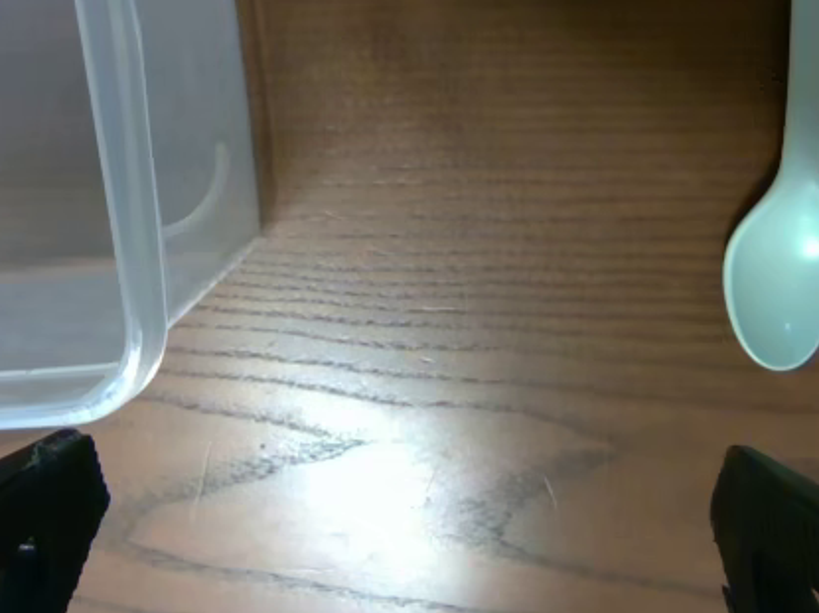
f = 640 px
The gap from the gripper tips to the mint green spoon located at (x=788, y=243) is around 0.149 meters.
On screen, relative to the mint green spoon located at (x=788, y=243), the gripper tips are lower.
